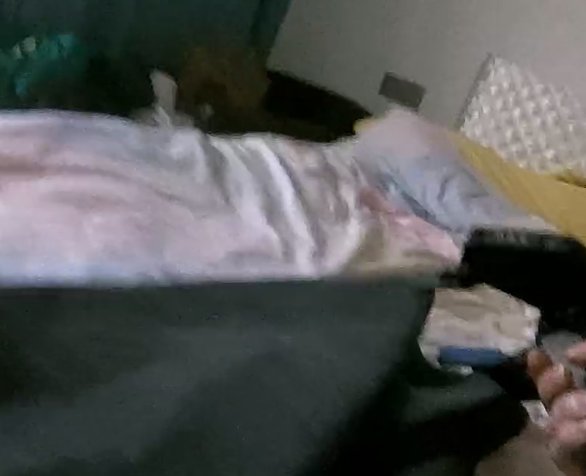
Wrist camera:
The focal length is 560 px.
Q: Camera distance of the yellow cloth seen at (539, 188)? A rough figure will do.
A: 4 ft
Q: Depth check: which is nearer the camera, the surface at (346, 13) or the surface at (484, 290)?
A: the surface at (484, 290)
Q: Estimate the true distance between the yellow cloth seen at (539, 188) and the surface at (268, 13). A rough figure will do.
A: 5 ft
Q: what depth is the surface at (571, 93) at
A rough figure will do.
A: 5 ft
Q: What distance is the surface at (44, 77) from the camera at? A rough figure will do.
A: 5 ft
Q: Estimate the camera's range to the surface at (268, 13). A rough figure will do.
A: 8 ft
